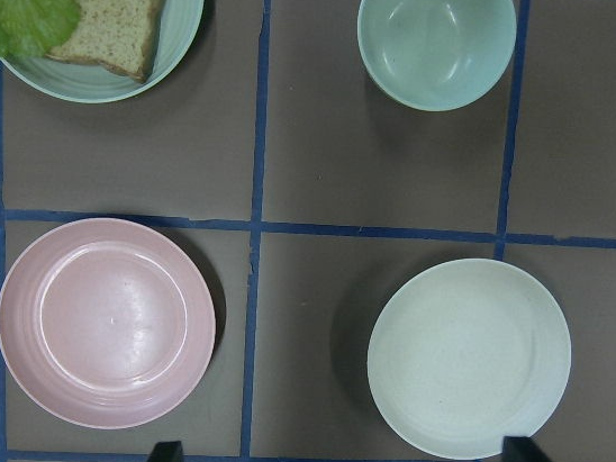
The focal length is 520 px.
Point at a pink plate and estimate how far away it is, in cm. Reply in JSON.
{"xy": [107, 318], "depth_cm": 50.9}
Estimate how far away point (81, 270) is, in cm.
50.1
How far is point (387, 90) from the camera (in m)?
0.454
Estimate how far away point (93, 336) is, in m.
0.510
